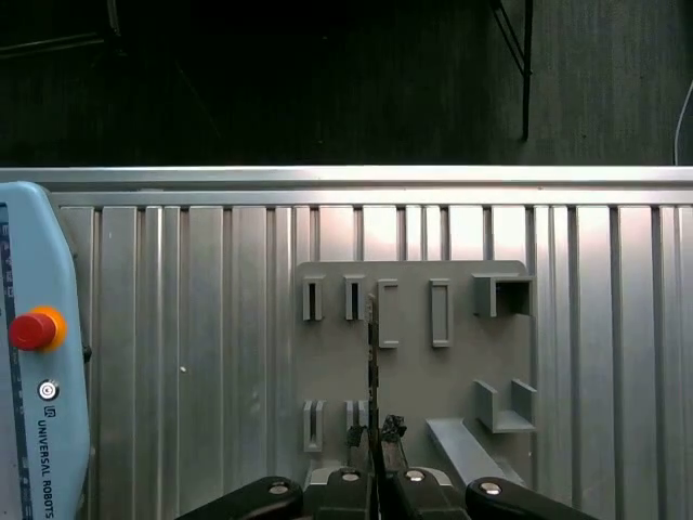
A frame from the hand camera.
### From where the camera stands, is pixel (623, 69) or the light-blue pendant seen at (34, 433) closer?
The light-blue pendant seen at (34, 433).

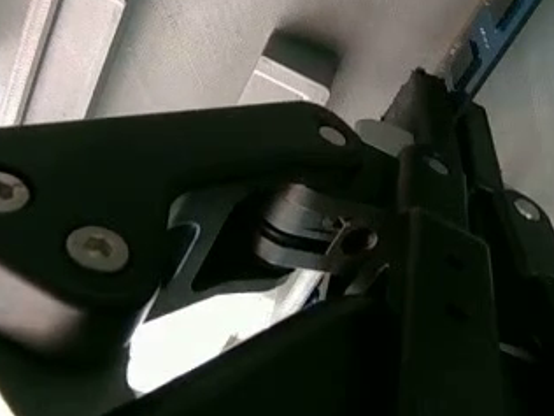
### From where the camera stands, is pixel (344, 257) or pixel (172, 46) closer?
Pixel (344, 257).

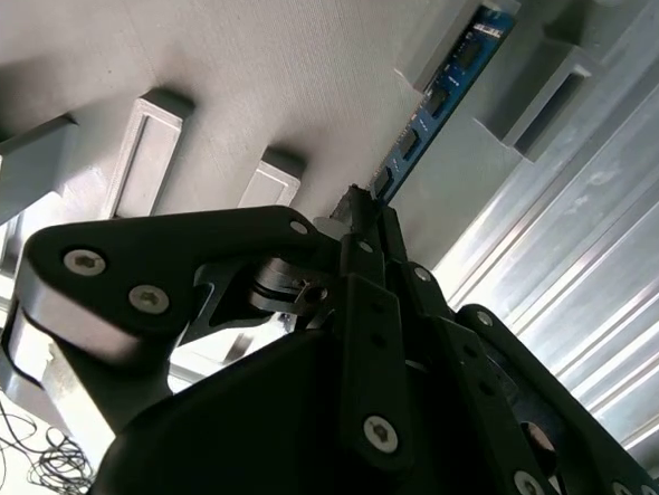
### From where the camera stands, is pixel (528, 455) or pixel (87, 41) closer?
Pixel (528, 455).

